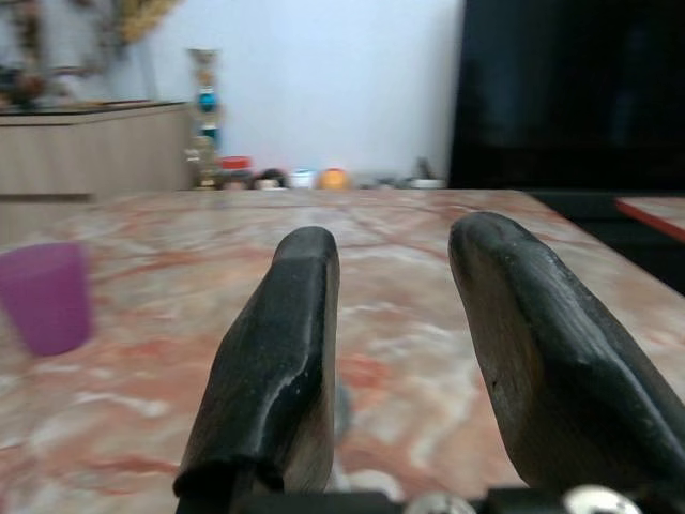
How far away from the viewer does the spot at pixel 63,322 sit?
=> 35.5 centimetres
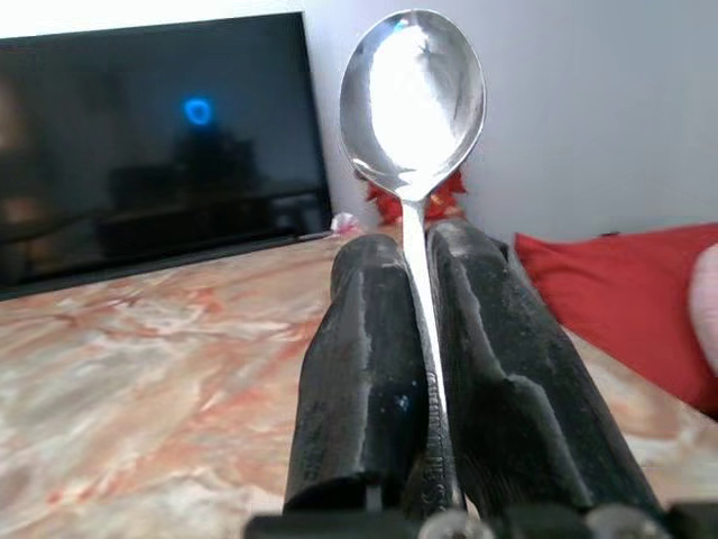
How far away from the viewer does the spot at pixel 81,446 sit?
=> 37.7 centimetres
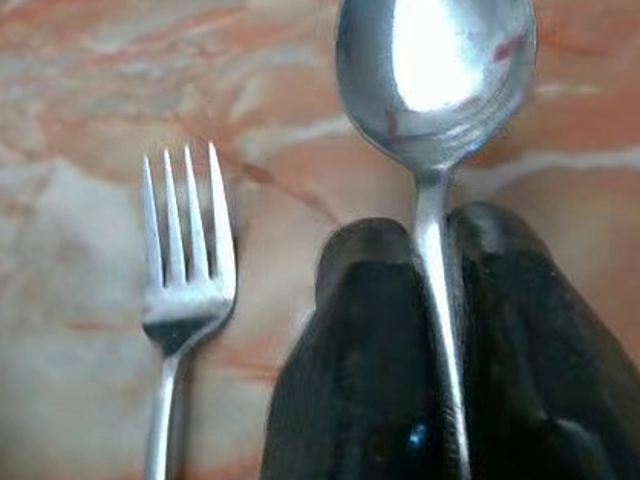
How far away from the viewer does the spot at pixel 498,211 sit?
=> 9.7 centimetres
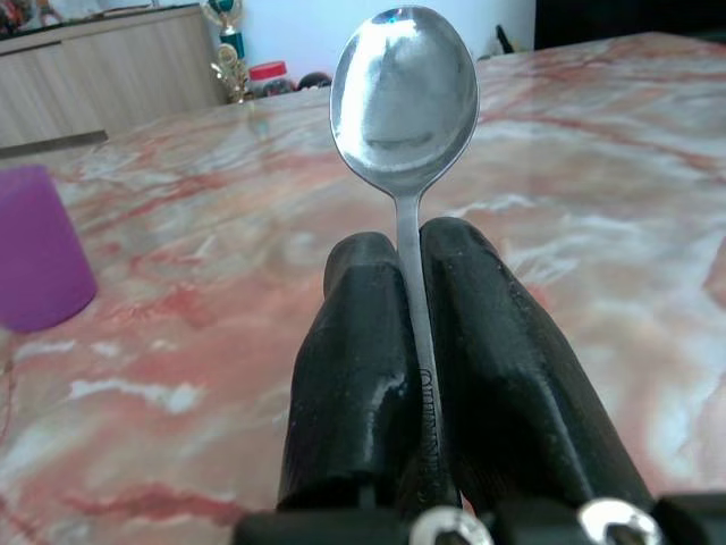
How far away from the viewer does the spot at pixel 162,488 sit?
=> 16.7 centimetres
